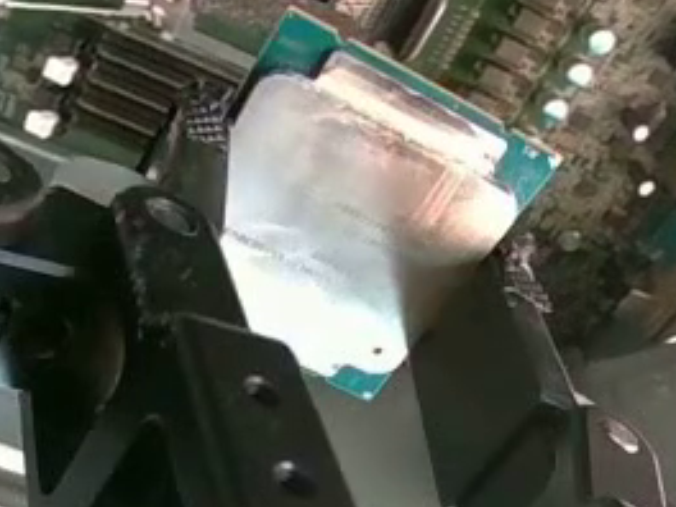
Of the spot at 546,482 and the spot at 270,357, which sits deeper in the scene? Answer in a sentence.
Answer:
Ranking the spot at 546,482 and the spot at 270,357 by depth, the farther comes out as the spot at 546,482.
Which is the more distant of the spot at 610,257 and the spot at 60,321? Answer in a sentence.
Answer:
In terms of distance to the camera, between the spot at 610,257 and the spot at 60,321 the larger belongs to the spot at 610,257.
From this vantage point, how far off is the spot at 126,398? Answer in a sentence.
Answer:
Looking through the camera, the spot at 126,398 is about 93 mm away.
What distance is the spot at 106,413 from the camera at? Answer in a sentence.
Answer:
The camera sees the spot at 106,413 at a depth of 97 mm.
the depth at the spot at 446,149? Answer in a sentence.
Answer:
The estimated depth of the spot at 446,149 from the camera is 146 mm.
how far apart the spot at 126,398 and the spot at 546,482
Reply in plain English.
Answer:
Straight-line distance, the spot at 126,398 to the spot at 546,482: 50 mm.
